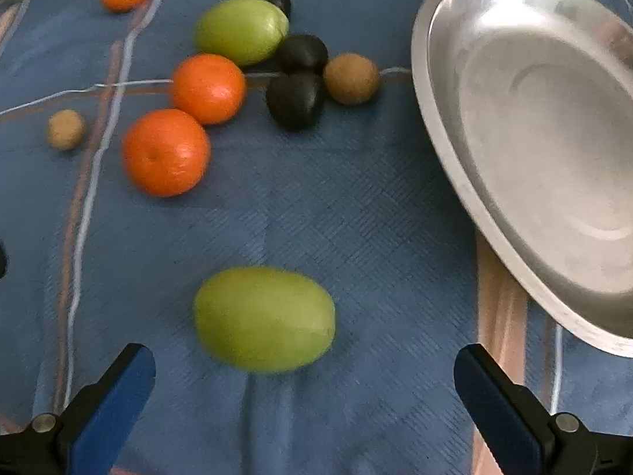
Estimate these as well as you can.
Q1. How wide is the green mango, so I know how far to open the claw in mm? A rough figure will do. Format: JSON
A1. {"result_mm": 52}

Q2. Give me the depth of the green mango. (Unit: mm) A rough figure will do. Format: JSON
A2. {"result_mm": 115}

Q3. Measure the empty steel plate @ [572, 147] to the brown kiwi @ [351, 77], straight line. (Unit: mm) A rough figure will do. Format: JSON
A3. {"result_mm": 132}

